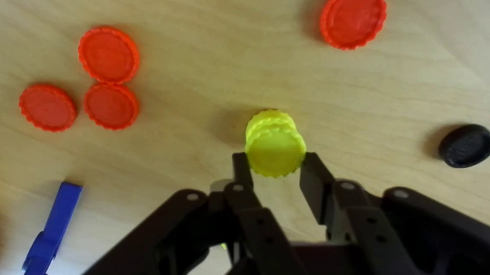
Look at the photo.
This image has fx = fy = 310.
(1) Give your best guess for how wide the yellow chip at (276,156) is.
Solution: The yellow chip at (276,156): about 0.029 meters.
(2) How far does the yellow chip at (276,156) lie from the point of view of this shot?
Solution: The camera is 0.159 meters from the yellow chip at (276,156).
